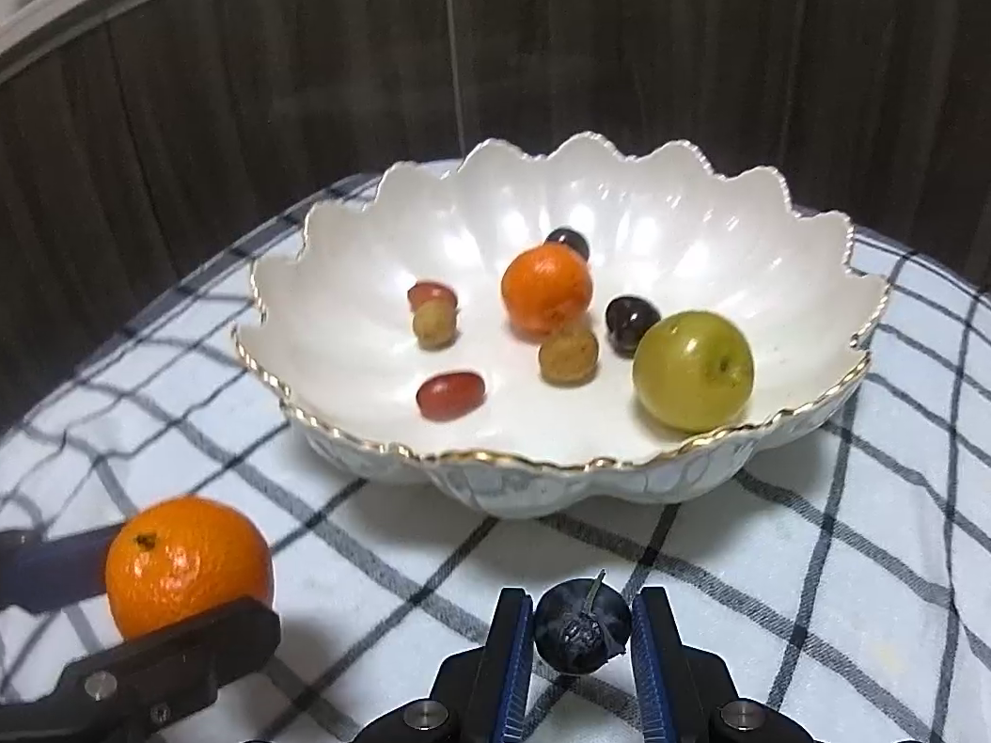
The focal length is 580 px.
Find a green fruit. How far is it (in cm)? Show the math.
Pixel: (695, 367)
Edge pixels: (635, 390), (750, 352)
Apparent span = √((750 − 635)² + (390 − 352)²) = 121 px
Real span ≈ 4.7 cm
Distance = focal length × real span / apparent span = 580 × 4.7 / 121 = 22.5 cm
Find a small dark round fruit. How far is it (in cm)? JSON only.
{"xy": [580, 625], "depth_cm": 11.7}
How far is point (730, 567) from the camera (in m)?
0.199
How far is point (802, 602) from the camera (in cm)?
18.6
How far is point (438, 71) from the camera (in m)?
0.534
